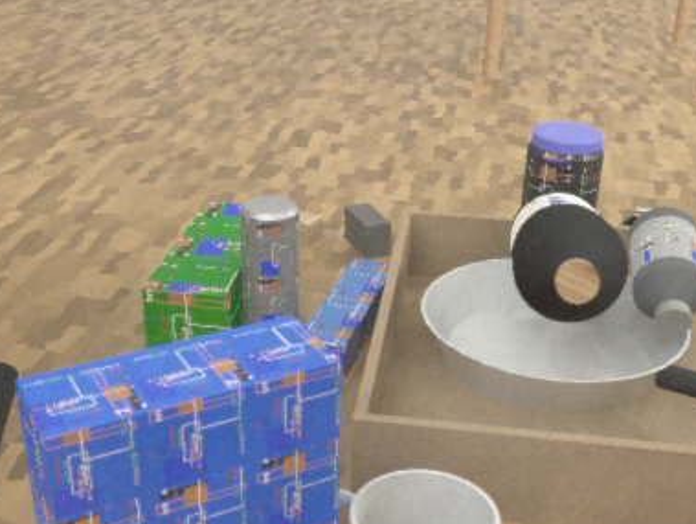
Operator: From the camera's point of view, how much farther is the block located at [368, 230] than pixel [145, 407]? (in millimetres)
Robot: 617 millimeters.
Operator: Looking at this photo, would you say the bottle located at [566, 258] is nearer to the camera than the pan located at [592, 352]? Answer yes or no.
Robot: Yes.
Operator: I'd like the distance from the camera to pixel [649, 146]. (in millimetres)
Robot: 1515 millimeters.
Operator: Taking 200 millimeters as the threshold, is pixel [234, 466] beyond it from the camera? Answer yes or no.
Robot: Yes.
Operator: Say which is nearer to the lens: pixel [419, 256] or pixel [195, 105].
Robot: Pixel [419, 256].
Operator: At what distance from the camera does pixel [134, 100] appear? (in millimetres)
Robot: 1669 millimeters.
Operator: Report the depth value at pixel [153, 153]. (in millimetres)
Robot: 1431 millimeters.
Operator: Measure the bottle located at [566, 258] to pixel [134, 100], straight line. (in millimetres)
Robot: 1101 millimeters.
